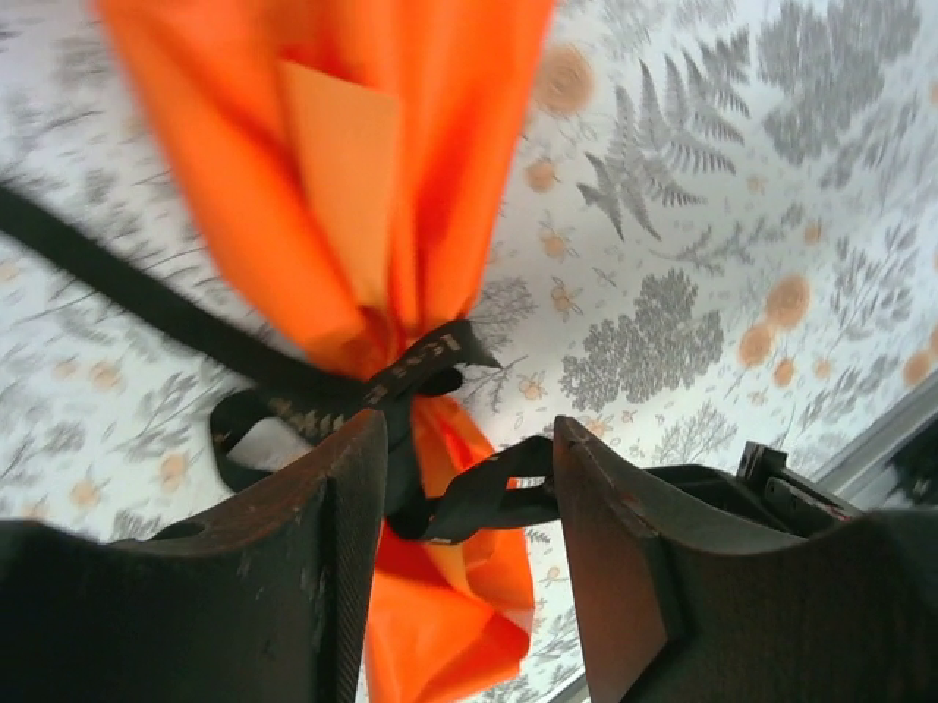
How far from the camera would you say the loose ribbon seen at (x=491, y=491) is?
259 millimeters
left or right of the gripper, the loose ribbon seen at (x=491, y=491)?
right
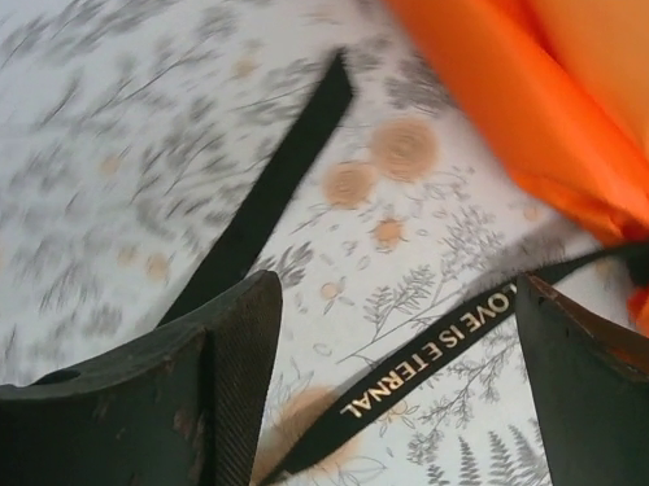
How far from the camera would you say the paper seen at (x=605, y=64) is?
261 millimeters
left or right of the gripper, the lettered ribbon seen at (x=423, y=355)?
right
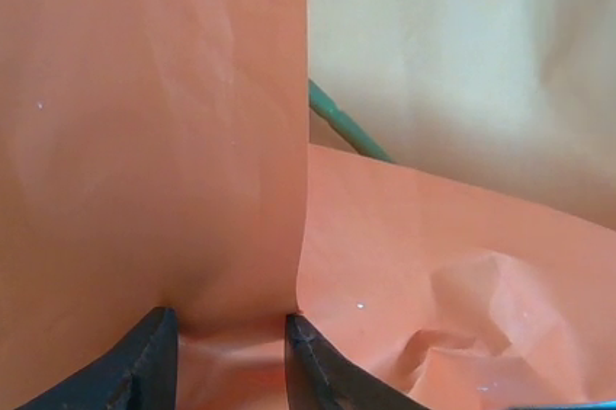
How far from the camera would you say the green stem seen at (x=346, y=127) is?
161 millimeters
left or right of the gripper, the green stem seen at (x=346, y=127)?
right
